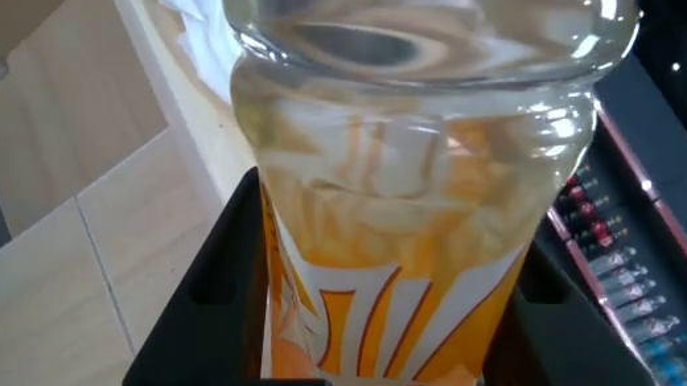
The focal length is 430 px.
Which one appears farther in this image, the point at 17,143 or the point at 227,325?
the point at 17,143

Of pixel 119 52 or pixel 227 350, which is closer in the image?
pixel 227 350

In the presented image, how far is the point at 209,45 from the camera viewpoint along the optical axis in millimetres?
446

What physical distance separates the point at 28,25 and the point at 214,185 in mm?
1026

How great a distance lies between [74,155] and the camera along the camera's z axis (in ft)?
3.33

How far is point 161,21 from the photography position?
426mm

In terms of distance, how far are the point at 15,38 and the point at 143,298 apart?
1031 millimetres

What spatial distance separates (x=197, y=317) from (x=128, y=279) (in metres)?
0.38

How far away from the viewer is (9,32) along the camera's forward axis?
103.3 centimetres

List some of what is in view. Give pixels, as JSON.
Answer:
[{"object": "bottle", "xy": [400, 192]}]

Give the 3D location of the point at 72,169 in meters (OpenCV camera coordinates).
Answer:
(-0.649, -0.055, 1.015)

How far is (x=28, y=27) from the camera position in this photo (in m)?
1.04

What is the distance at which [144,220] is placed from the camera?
1.304 feet

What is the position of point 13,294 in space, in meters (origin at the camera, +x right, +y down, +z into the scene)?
(-0.374, 0.115, 0.479)

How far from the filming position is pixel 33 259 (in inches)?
18.30

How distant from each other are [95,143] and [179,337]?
1085mm

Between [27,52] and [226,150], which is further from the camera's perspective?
[27,52]

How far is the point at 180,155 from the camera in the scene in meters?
0.38
